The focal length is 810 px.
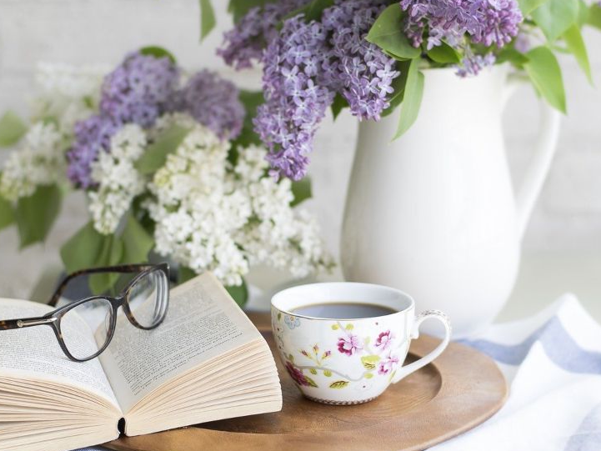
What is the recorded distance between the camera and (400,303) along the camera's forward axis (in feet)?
2.06

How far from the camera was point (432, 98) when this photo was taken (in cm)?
73

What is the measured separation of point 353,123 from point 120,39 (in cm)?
37

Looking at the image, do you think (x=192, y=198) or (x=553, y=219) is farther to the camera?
(x=553, y=219)

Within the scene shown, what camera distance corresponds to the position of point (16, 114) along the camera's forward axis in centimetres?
115

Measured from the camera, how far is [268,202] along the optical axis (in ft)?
2.61

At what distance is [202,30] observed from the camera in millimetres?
810

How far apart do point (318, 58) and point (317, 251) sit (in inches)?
9.7

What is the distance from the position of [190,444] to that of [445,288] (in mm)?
319

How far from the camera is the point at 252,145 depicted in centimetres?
85

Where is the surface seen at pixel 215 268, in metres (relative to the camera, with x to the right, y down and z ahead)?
(-0.08, 0.04, 0.77)

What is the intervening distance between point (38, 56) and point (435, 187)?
728 mm

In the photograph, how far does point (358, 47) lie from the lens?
0.61m

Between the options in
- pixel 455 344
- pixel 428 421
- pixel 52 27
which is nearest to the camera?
pixel 428 421

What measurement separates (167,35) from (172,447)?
816 mm

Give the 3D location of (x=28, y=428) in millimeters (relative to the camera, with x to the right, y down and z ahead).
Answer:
(-175, 130, 514)

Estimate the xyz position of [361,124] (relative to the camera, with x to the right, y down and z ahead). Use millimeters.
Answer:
(58, -96, 776)

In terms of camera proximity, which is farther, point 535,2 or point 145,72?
point 145,72

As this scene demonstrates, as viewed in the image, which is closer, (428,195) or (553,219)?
(428,195)

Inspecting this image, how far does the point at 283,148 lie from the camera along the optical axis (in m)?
0.62

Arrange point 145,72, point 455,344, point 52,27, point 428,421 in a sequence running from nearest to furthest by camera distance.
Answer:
point 428,421 → point 455,344 → point 145,72 → point 52,27

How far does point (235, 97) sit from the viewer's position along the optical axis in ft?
2.83

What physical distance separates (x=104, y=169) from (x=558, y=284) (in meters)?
0.62
